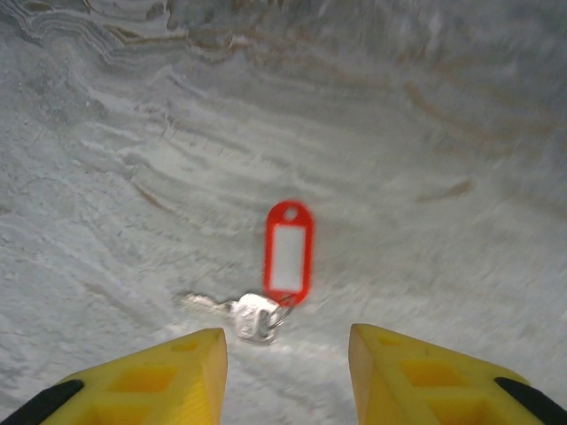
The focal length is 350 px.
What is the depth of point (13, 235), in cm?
18.4
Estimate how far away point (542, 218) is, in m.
0.14
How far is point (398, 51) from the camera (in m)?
0.15
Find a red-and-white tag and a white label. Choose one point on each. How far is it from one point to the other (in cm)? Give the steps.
Red-and-white tag: at (290, 223), depth ≈ 15.8 cm
White label: at (288, 252), depth ≈ 15.9 cm
Difference in the image plane ≈ 1.4 cm
Depth difference = 15.9 − 15.8 = 0.1 cm
Distance = √(difference in the image plane² + depth difference²) = √(1.4² + 0.1²) = 1.4 cm
